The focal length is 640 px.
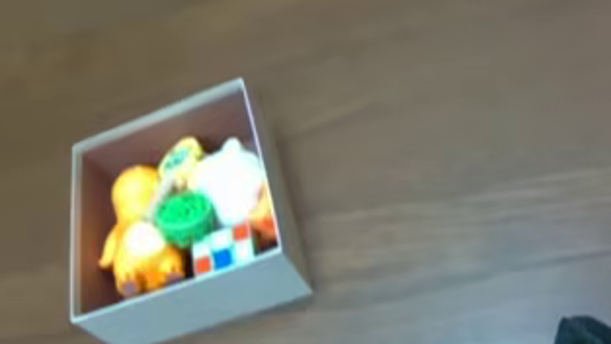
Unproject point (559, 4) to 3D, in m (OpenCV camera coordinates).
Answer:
(0.258, -0.172, 0.665)

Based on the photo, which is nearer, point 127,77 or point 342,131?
point 342,131

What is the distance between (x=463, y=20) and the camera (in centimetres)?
69.1

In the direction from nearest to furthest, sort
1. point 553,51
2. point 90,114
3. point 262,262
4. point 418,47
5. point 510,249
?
point 262,262
point 510,249
point 553,51
point 418,47
point 90,114

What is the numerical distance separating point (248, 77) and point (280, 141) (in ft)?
0.363

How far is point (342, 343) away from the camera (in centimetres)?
54.8

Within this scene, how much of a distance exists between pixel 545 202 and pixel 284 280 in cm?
23.0

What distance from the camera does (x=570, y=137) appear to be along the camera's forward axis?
585mm

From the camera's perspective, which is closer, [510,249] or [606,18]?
[510,249]

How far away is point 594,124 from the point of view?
58.5 centimetres

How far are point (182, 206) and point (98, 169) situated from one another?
14.3cm

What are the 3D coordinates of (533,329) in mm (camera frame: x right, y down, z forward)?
(172, 118, 512)

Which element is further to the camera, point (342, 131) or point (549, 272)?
point (342, 131)

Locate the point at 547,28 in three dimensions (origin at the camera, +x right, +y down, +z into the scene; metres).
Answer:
(0.241, -0.145, 0.653)

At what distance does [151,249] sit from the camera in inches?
22.44

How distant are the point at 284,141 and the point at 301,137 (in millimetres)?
19

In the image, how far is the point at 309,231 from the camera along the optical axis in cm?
61.2

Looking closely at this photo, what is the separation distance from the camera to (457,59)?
666 mm

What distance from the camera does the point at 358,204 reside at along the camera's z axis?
613 mm

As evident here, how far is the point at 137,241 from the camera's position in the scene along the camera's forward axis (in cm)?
57.2

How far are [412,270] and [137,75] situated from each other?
17.47 inches

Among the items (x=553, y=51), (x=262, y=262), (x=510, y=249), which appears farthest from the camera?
(x=553, y=51)

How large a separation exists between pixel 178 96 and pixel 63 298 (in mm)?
267
